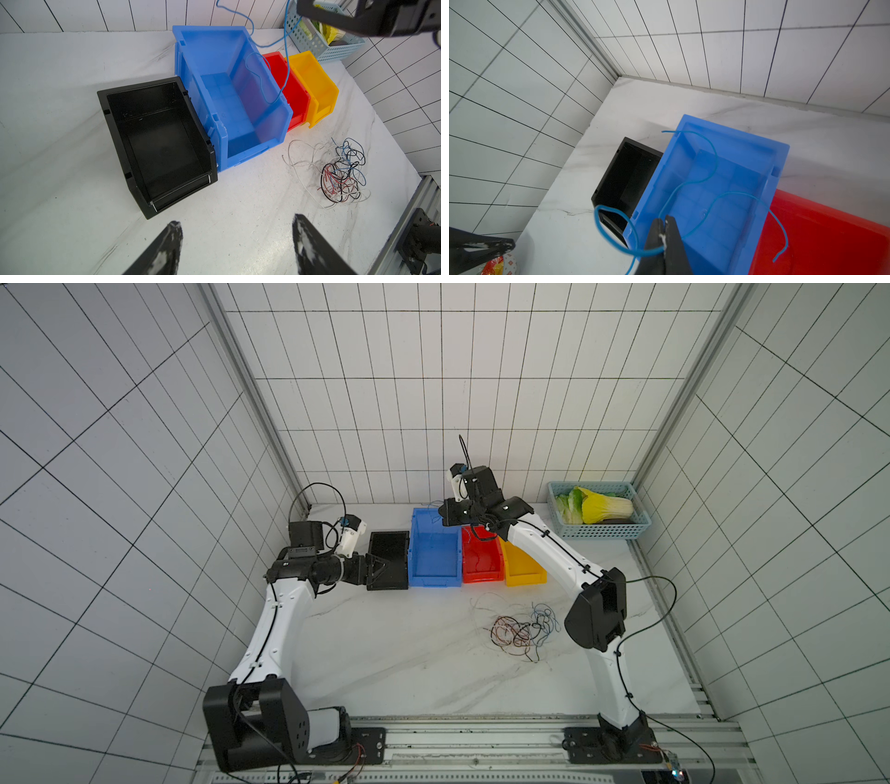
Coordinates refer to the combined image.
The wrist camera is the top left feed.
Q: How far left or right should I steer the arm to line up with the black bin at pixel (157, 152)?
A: left 12.9 cm
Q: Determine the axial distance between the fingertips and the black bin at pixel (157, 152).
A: 18.0 cm
